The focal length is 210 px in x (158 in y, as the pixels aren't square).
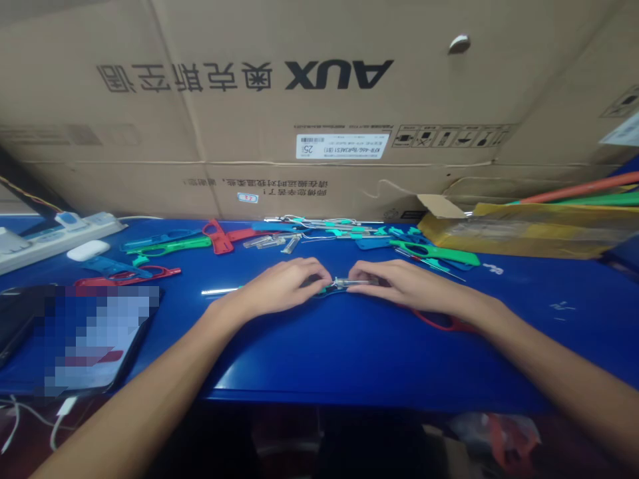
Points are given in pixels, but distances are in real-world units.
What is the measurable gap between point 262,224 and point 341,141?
253mm

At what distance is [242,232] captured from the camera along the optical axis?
42.8 cm

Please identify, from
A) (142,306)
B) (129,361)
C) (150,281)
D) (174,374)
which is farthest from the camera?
(150,281)

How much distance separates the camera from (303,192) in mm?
432

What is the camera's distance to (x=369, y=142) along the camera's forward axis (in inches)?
14.23

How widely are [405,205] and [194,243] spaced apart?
1.470 ft

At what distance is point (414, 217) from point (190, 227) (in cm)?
50.2

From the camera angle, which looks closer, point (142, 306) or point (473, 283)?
point (142, 306)

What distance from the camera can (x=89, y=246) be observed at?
0.336 meters

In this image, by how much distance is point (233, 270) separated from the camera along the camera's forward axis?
0.348 meters

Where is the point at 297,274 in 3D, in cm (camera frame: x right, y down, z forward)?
(-2.9, 5.8, 26.5)

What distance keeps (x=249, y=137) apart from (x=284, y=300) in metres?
1.923

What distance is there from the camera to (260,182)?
1.331 feet

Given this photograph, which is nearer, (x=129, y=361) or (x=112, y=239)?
(x=129, y=361)

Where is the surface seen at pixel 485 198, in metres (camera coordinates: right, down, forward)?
(0.328, -0.108, 0.496)

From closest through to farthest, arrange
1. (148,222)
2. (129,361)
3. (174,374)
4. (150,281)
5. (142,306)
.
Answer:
(174,374)
(129,361)
(142,306)
(150,281)
(148,222)

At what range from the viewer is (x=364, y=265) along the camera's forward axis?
296 millimetres

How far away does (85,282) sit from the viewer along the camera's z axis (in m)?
0.284

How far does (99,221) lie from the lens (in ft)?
1.239

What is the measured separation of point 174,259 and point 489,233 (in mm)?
561

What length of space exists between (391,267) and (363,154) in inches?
9.92

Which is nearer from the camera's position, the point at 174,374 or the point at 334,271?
the point at 174,374

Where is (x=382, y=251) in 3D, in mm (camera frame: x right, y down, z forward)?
(117, 30, 438)
